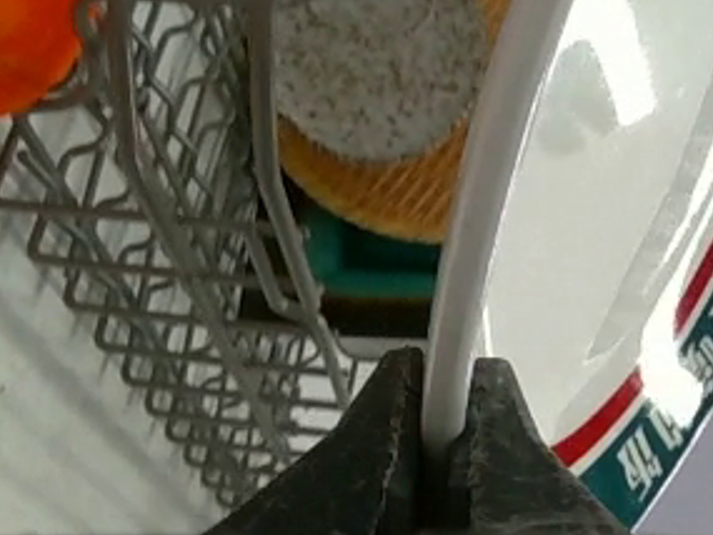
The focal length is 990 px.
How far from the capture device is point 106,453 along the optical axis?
0.39 m

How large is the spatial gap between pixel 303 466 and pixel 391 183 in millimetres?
390

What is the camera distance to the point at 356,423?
0.11 metres

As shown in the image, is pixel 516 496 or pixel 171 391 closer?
pixel 516 496

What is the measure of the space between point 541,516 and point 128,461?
347mm

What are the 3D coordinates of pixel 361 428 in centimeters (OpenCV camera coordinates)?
(0.1, 1.8, 11.0)

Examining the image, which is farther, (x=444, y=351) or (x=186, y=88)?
(x=186, y=88)

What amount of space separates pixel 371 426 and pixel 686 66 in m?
0.12

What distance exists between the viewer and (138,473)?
421 mm

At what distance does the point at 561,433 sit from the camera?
0.20 metres

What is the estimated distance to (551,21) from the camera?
100mm

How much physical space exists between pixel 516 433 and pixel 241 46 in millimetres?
393

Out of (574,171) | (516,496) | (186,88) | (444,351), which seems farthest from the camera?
(186,88)

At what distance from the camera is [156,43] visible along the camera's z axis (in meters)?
0.39

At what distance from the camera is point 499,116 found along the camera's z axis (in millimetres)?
104

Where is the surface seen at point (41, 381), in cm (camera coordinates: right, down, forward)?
(-10.2, 3.7, 33.8)

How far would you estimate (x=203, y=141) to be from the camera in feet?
1.48

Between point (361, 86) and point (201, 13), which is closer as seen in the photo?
point (201, 13)

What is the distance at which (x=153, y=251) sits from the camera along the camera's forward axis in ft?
1.31

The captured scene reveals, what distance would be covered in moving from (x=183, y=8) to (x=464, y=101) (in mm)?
132

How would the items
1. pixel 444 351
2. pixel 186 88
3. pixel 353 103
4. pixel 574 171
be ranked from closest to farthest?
pixel 444 351, pixel 574 171, pixel 186 88, pixel 353 103

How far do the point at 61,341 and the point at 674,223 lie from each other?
0.22 meters

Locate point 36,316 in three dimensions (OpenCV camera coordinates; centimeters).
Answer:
(-10.2, 1.6, 33.3)
